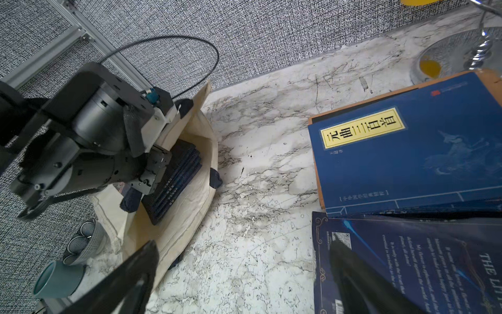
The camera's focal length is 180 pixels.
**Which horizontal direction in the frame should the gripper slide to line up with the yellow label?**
right

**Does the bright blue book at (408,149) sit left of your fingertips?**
no

